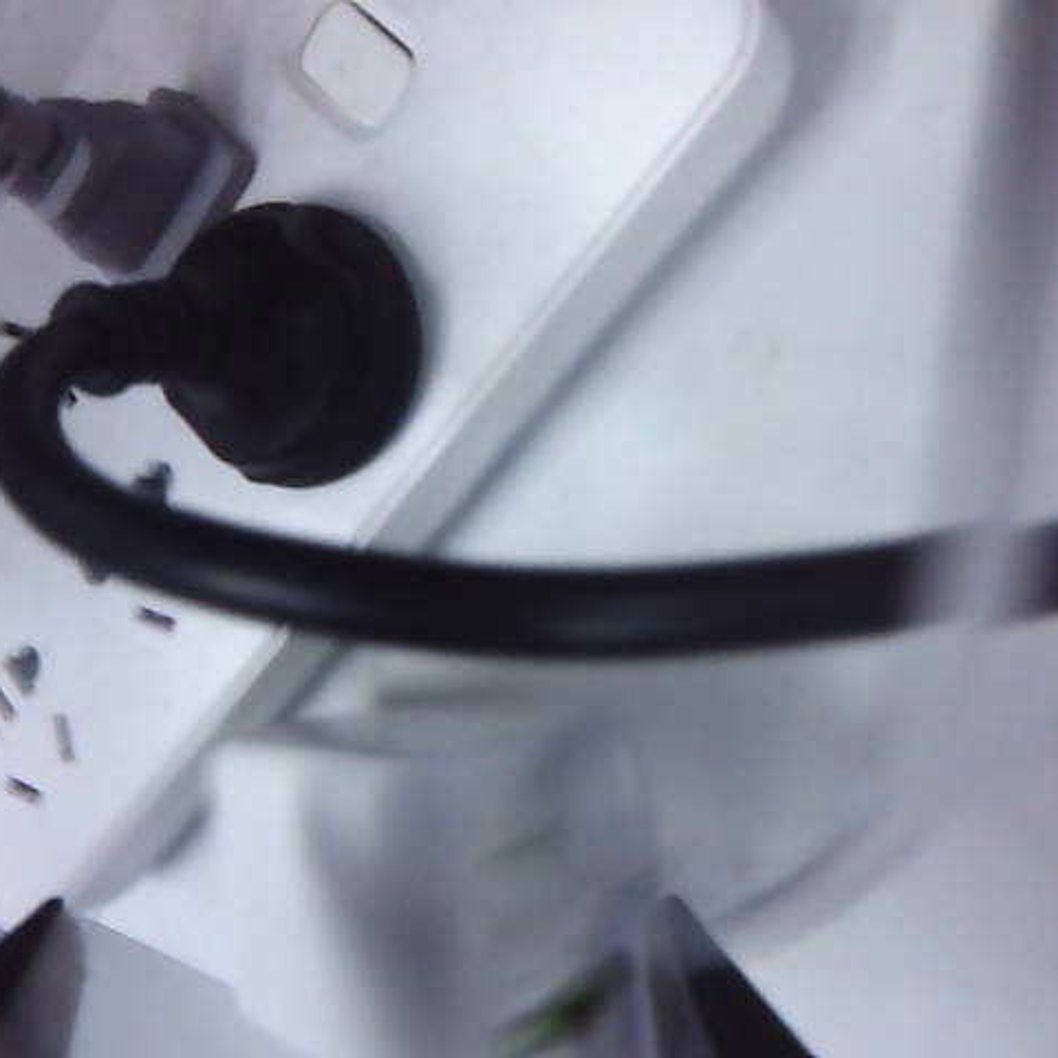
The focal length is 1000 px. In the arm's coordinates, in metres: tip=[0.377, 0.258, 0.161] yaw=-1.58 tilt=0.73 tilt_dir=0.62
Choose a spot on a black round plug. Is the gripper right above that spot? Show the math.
Black round plug: at (281, 344)
Going straight down, the gripper lands at: (364, 916)
Offset right in the image ≈ -0.028 m
Offset up in the image ≈ 0.061 m
Image right, in the arm's axes = (cos(yaw), sin(yaw)) = (cos(-1.58), sin(-1.58)) = (-0.009, -1.000)
Image up, in the arm's axes = (-sin(yaw), cos(yaw)) = (1.000, -0.009)
Move = offset right × image right + offset up × image up = -0.028 × (-0.009, -1.000) + 0.061 × (1.000, -0.009) = (0.061, 0.027) m
Target = tip + move = (0.377, 0.258) + (0.061, 0.027) = (0.438, 0.285) m
Length of the move = √(0.061² + 0.027²) = 0.067 m
Lined up (within 0.02 m)? 0.067 ≥ 0.02, so no
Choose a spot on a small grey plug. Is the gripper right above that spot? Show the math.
Small grey plug: at (71, 166)
Going straight down, the gripper lands at: (364, 916)
Offset right in the image ≈ -0.055 m
Offset up in the image ≈ 0.084 m
Image right, in the arm's axes = (cos(yaw), sin(yaw)) = (cos(-1.58), sin(-1.58)) = (-0.009, -1.000)
Image up, in the arm's axes = (-sin(yaw), cos(yaw)) = (1.000, -0.009)
Move = offset right × image right + offset up × image up = -0.055 × (-0.009, -1.000) + 0.084 × (1.000, -0.009) = (0.084, 0.054) m
Target = tip + move = (0.377, 0.258) + (0.084, 0.054) = (0.461, 0.312) m
Length of the move = √(0.084² + 0.054²) = 0.100 m
Lined up (within 0.02 m)? 0.100 ≥ 0.02, so no
